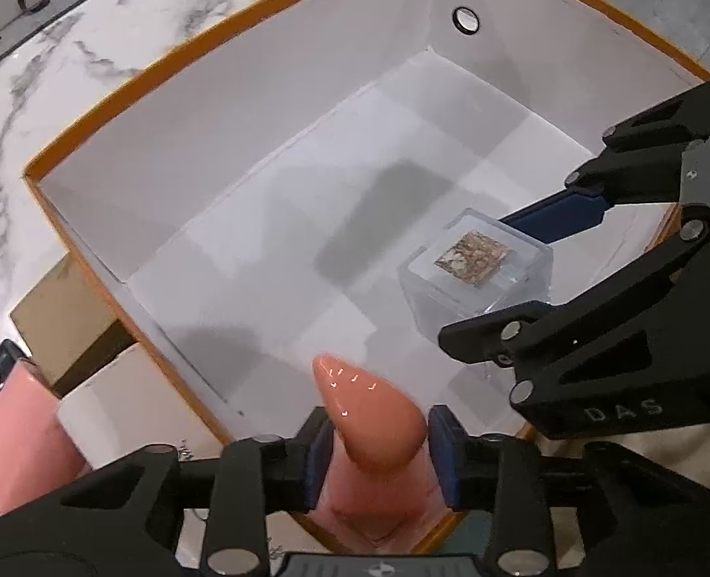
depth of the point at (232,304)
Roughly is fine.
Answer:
28 cm.
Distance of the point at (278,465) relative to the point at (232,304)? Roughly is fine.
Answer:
19 cm.
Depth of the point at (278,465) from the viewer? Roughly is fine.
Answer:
10 cm.
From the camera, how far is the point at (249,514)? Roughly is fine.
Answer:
7 cm.
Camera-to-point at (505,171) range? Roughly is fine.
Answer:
32 cm.
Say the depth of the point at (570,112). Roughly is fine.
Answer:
32 cm.
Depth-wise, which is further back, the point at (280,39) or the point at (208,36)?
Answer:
The point at (280,39).
